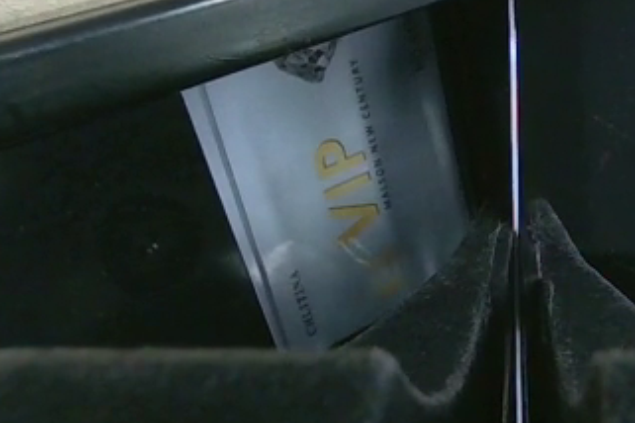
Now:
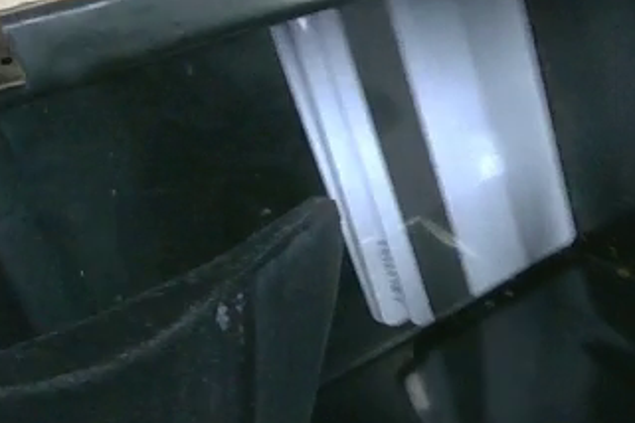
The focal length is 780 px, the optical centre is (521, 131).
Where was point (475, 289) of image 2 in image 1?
hidden
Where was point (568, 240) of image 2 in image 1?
hidden
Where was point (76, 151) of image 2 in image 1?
out of view
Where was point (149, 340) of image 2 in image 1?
on the gripper
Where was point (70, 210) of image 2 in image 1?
out of view
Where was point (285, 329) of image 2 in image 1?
on the gripper
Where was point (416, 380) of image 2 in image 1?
out of view
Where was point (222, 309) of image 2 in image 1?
on the gripper
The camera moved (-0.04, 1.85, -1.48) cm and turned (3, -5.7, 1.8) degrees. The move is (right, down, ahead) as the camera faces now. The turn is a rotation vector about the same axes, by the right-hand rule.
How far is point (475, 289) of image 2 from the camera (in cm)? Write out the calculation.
Match in image 1: hidden, so can't triangulate
Depth by eye: about 20.8 cm
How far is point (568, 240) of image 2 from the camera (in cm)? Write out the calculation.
Match in image 1: hidden, so can't triangulate
Depth by eye: about 22.2 cm
